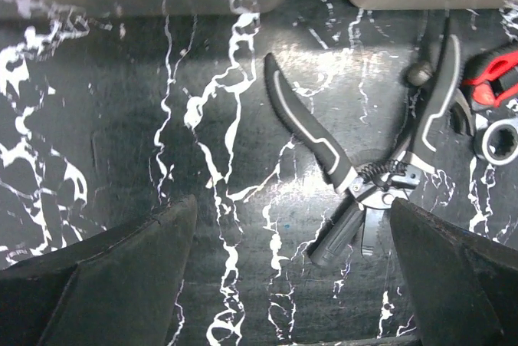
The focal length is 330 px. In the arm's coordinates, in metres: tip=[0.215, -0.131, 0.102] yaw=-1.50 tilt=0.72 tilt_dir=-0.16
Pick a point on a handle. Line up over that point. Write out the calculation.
Handle: pixel (301, 123)
Going straight down, the gripper lands at: (268, 167)
Offset right in the picture: about 0.020 m
Offset up in the picture: about 0.032 m
Picture right, in the arm's axes = (cos(yaw), sin(yaw)) = (cos(-1.50), sin(-1.50)) = (0.071, -0.997)
Picture up, in the arm's axes = (-sin(yaw), cos(yaw)) = (0.997, 0.071)
Move = offset right * picture right + offset up * picture up = 0.020 * (0.071, -0.997) + 0.032 * (0.997, 0.071) = (0.033, -0.018) m
Goal = tip + move = (0.215, -0.131) + (0.033, -0.018) = (0.248, -0.149) m
Length of the move = sqrt(0.033^2 + (-0.018)^2) = 0.038 m
Lined up to begin with (within 0.02 m)? 0.038 >= 0.02, so no
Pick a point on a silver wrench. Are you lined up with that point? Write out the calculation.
Silver wrench: pixel (502, 140)
Going straight down, the gripper lands at: (268, 167)
Offset right in the picture: about 0.190 m
Offset up in the picture: about 0.017 m
Picture right, in the arm's axes = (cos(yaw), sin(yaw)) = (cos(-1.50), sin(-1.50)) = (0.071, -0.997)
Picture up, in the arm's axes = (-sin(yaw), cos(yaw)) = (0.997, 0.071)
Move = offset right * picture right + offset up * picture up = 0.190 * (0.071, -0.997) + 0.017 * (0.997, 0.071) = (0.030, -0.188) m
Goal = tip + move = (0.215, -0.131) + (0.030, -0.188) = (0.245, -0.319) m
Length of the move = sqrt(0.030^2 + (-0.188)^2) = 0.190 m
Lined up (within 0.02 m)? 0.190 >= 0.02, so no
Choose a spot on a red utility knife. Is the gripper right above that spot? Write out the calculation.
Red utility knife: pixel (506, 71)
Going straight down, the gripper lands at: (268, 167)
Offset right in the picture: about 0.169 m
Offset up in the picture: about 0.068 m
Picture right, in the arm's axes = (cos(yaw), sin(yaw)) = (cos(-1.50), sin(-1.50)) = (0.071, -0.997)
Picture up, in the arm's axes = (-sin(yaw), cos(yaw)) = (0.997, 0.071)
Move = offset right * picture right + offset up * picture up = 0.169 * (0.071, -0.997) + 0.068 * (0.997, 0.071) = (0.080, -0.164) m
Goal = tip + move = (0.215, -0.131) + (0.080, -0.164) = (0.295, -0.295) m
Length of the move = sqrt(0.080^2 + (-0.164)^2) = 0.182 m
Lined up (within 0.02 m)? 0.182 >= 0.02, so no
